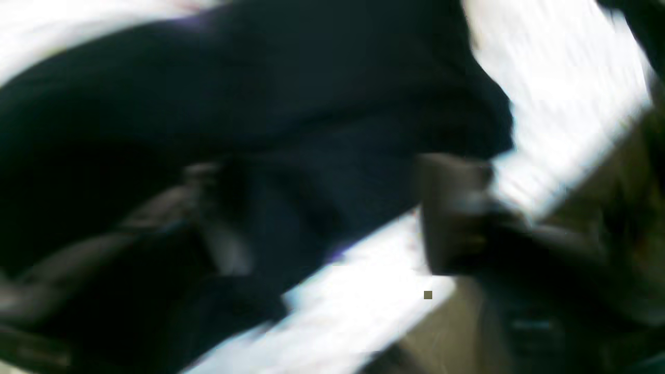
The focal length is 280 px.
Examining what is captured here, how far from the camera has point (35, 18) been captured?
0.147 m

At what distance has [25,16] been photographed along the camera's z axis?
0.145 metres

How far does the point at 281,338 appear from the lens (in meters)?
0.216

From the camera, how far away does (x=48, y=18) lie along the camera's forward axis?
14.9 cm

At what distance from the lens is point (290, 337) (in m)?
0.218

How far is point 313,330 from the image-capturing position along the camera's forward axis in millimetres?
223

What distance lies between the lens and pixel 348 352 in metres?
0.233

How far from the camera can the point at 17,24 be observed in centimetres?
14.4
